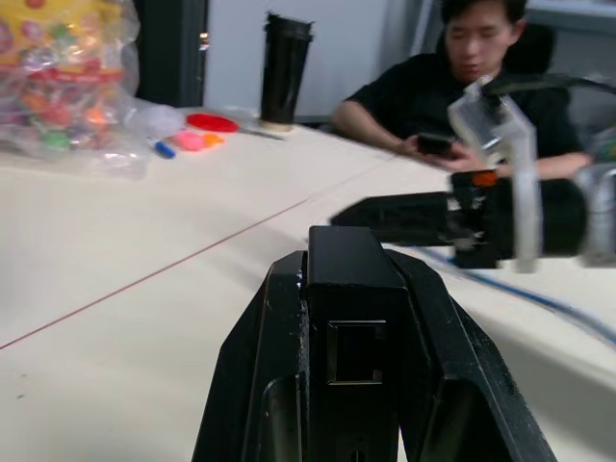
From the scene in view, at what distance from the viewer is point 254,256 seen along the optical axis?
10.82 inches

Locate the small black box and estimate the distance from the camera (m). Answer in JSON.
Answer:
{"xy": [355, 319], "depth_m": 0.068}

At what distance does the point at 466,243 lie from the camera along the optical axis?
0.728 ft

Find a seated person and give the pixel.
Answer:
(420, 98)

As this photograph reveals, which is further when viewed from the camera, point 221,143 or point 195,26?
point 195,26

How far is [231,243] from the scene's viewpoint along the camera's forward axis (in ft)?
0.941

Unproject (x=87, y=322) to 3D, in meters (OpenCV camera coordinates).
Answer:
(-0.111, 0.046, 0.189)

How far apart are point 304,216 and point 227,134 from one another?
286mm

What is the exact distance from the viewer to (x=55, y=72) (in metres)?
0.337

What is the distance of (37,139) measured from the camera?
0.346m

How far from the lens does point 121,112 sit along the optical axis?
0.411 metres

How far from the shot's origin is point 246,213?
340 millimetres

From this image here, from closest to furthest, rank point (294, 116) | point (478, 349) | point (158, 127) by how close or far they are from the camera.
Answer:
point (478, 349) < point (158, 127) < point (294, 116)

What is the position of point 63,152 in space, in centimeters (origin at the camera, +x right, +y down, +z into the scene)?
(-23.1, -7.5, 35.3)

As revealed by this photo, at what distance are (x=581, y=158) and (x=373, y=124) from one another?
1.659 ft

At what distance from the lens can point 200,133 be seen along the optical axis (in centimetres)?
55.5

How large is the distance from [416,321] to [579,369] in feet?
0.733

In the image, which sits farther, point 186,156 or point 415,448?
point 186,156

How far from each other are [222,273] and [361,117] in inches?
32.06
